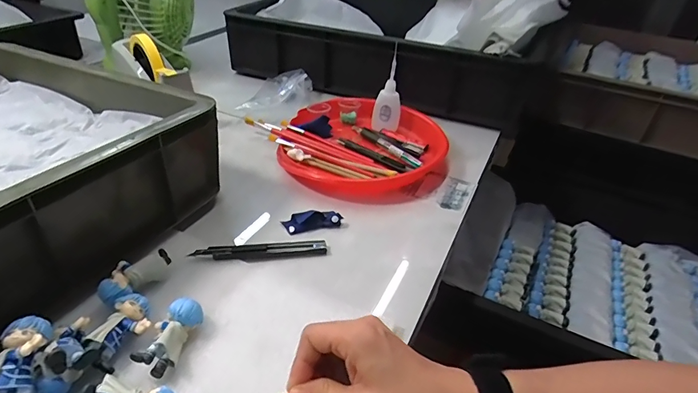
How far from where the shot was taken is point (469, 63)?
655mm

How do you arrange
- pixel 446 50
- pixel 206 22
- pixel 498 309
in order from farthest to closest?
pixel 206 22, pixel 446 50, pixel 498 309

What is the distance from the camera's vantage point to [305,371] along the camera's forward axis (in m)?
0.274

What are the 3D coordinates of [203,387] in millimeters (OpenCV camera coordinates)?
(-111, 145, 315)

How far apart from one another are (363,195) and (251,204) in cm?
14.1

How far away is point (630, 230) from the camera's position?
34.64 inches

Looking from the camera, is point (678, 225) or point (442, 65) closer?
point (442, 65)

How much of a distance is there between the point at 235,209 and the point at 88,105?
0.798 ft

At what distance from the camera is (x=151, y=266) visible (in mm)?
380

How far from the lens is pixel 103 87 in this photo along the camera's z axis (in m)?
0.513

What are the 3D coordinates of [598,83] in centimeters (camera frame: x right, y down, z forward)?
(49.0, -22.1, 80.9)

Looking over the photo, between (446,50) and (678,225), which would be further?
(678,225)

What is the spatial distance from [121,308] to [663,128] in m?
0.919

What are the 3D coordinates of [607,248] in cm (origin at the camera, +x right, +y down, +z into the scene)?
(49.5, 9.9, 78.7)

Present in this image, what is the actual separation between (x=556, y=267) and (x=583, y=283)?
0.049m

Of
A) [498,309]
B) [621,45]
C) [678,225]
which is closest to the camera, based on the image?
[498,309]

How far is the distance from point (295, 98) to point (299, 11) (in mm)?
338

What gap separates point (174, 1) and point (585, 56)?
3.114 feet

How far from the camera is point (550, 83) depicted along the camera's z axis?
2.541 feet

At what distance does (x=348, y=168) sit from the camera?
22.64 inches

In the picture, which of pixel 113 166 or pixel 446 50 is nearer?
pixel 113 166

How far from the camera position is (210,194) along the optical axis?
1.656 feet

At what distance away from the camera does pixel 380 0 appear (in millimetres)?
1038
